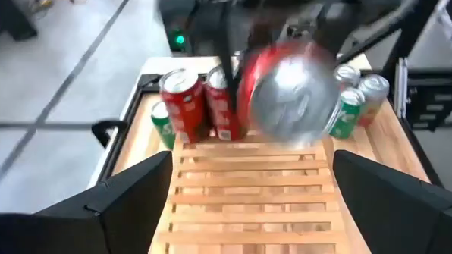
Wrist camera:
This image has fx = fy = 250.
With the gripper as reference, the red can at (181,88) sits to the left.
